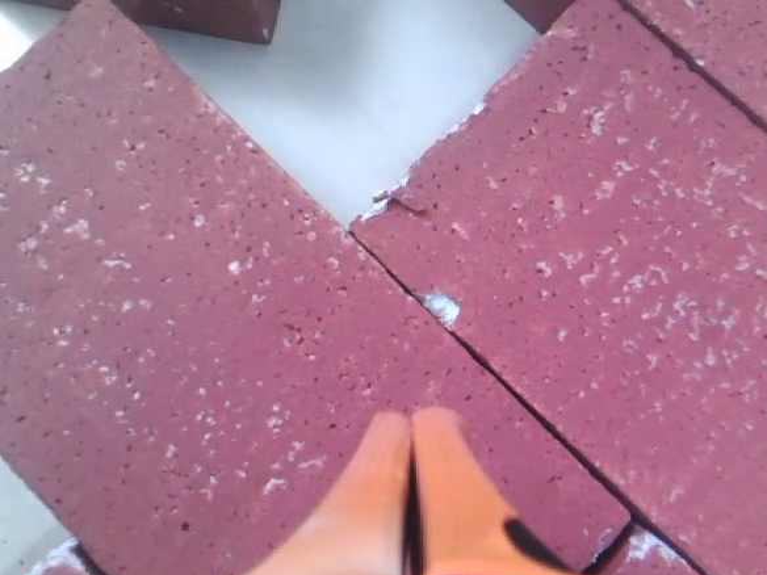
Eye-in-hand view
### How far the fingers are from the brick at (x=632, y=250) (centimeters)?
11.9 cm

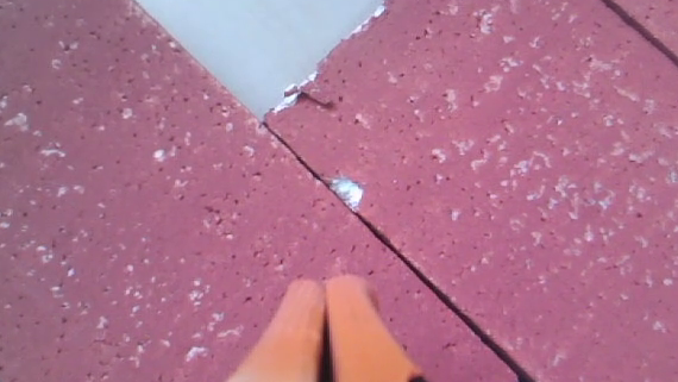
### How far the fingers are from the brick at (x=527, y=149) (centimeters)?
11.7 cm

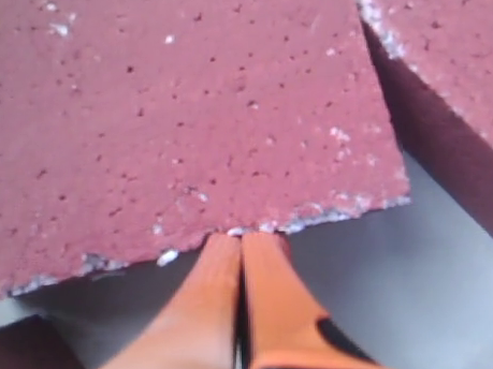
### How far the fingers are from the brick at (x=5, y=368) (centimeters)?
6.3 cm

